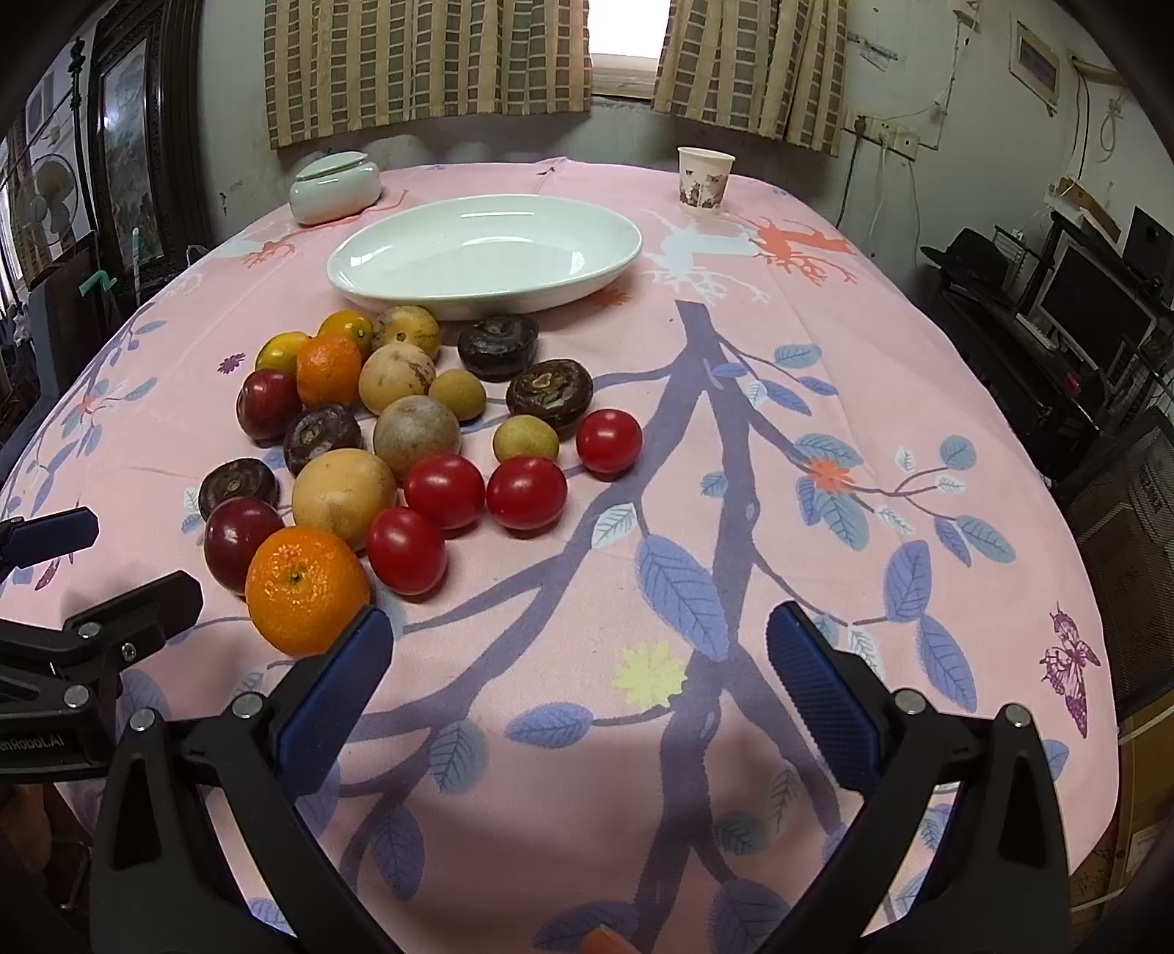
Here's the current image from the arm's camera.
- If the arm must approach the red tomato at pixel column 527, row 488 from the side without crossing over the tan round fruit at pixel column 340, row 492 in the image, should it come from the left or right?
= right
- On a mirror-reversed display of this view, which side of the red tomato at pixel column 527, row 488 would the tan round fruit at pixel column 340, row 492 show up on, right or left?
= right
